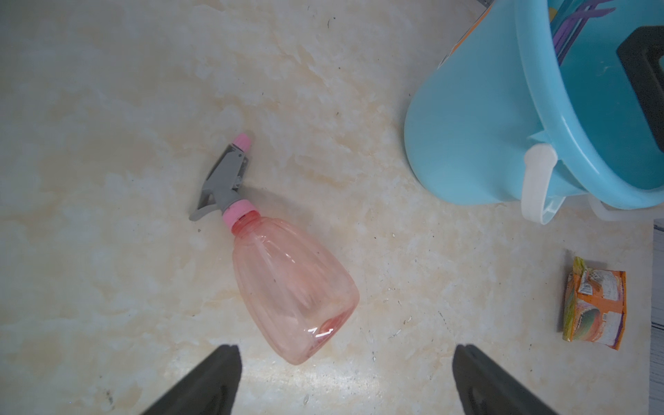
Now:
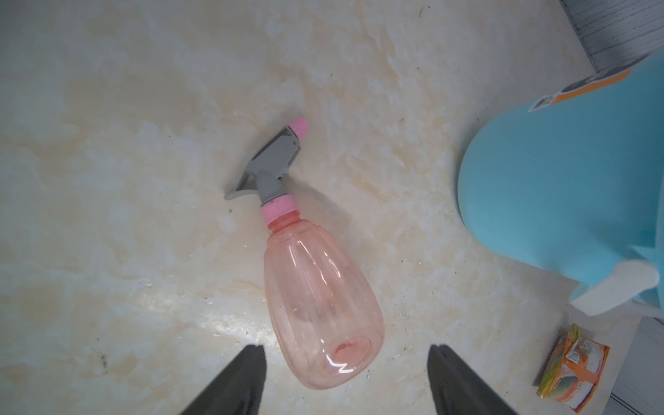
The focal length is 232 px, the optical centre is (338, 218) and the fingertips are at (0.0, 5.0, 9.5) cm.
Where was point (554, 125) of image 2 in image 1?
[454, 68]
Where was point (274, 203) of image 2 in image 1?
[231, 209]
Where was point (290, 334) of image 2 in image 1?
[274, 327]
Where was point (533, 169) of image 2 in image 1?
[450, 110]
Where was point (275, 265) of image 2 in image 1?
[245, 265]
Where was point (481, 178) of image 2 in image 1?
[421, 135]
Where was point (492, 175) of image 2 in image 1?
[426, 131]
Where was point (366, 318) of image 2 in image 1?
[348, 295]
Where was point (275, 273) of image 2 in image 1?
[247, 273]
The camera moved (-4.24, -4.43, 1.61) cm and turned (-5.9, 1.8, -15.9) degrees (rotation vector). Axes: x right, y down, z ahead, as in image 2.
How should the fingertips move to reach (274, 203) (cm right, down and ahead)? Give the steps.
In image 1: (231, 209)
Lens distortion: small
Without the rotation = (231, 209) rotated by (5.9, -1.8, 15.9) degrees = (230, 154)
Parallax in y = 154 - 203 = -49 px
Pixels from centre = 154 - 218 = -64 px
Depth = (focal length · move down - pixels from centre · move ahead) / parallax = (232 · (-4.43) - (-64) · 1.61) / (-49) = (-1027.76 - (-103.04)) / (-49) = -924.72 / (-49) = 18.9 cm
Right of the camera = (x - centre x) · depth / focal length = (274 - 338) · 18.9 / 232 = -5.2 cm
Down from the camera = (y - centre y) · depth / focal length = (203 - 218) · 18.9 / 232 = -1.2 cm
From the fingertips = (right, down, depth) - fingertips = (-5.2, -1.2, 18.9) - (0.0, 5.0, 9.5) = (-5.2, -6.2, 9.4) cm
Between the fingers? no
